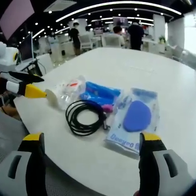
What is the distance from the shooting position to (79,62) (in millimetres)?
638

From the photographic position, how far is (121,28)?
1.649 meters

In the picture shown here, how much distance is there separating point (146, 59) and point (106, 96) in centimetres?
58.3

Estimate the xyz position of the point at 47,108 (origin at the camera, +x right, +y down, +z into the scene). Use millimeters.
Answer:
(-197, 40, 295)

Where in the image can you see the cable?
(83, 116)

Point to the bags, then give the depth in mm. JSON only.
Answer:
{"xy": [135, 118], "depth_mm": 216}

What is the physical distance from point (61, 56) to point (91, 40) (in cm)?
263.8

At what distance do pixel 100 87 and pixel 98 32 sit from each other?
3.562 m

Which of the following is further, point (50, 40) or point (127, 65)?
point (50, 40)

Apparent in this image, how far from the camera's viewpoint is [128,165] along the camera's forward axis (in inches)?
5.48

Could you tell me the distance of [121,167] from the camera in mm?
138

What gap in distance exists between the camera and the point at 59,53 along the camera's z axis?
13.334ft

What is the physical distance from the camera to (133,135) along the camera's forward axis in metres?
0.187

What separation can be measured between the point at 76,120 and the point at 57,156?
11.7cm

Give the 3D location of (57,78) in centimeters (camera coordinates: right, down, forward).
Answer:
(-24.3, -12.1, 47.6)

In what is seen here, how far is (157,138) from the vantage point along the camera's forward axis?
0.256ft

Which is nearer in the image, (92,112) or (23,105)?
(92,112)

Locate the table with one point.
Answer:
[187,102]

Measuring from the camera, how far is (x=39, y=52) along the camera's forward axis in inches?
140.99

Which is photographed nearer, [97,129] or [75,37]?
[97,129]
